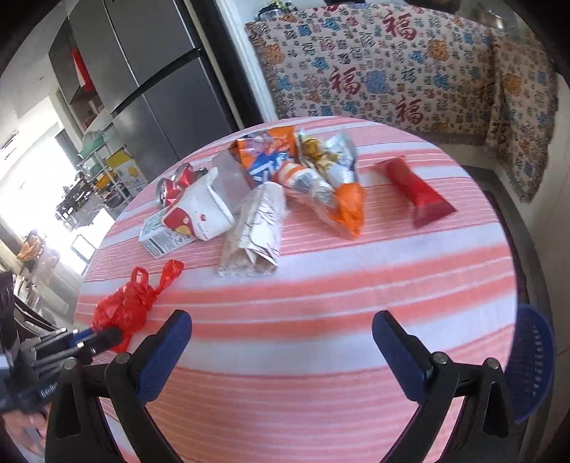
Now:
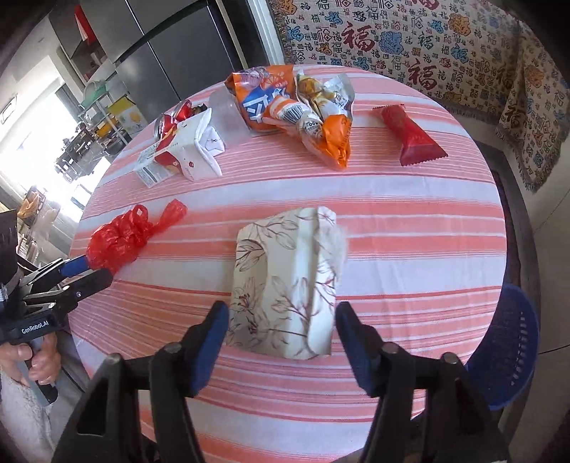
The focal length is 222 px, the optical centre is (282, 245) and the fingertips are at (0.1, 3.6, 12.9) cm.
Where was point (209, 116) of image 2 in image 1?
[213, 182]
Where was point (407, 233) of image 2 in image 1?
[423, 297]
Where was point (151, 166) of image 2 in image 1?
[157, 238]
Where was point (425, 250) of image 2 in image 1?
[442, 310]
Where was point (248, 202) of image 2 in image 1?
[265, 280]
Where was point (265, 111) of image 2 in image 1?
[272, 179]
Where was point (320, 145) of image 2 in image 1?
[334, 215]
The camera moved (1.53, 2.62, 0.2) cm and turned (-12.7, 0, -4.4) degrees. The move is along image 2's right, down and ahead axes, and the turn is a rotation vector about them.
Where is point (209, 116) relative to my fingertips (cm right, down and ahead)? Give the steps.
In image 1: (213, 182)
Lens distortion: too large to triangulate
Depth by eye ≈ 20.4 cm
Right of the camera ≈ -8.0 cm
Down from the camera ≈ -14.3 cm
From the fingertips = (right, down, depth) - fingertips = (-8.0, -14.3, 20.4) - (0.1, 3.6, 12.9) = (-8.1, -17.9, 7.5) cm
Between the fingers? no
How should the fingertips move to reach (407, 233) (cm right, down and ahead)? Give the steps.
In image 1: (423, 297)
Lens distortion: too large to triangulate
Depth by eye ≈ 15.4 cm
Right of the camera ≈ 9.8 cm
Down from the camera ≈ -0.9 cm
From the fingertips = (right, down, depth) - fingertips = (9.8, -0.9, 15.4) - (0.1, 3.6, 12.9) = (9.7, -4.5, 2.5) cm
Between the fingers? no
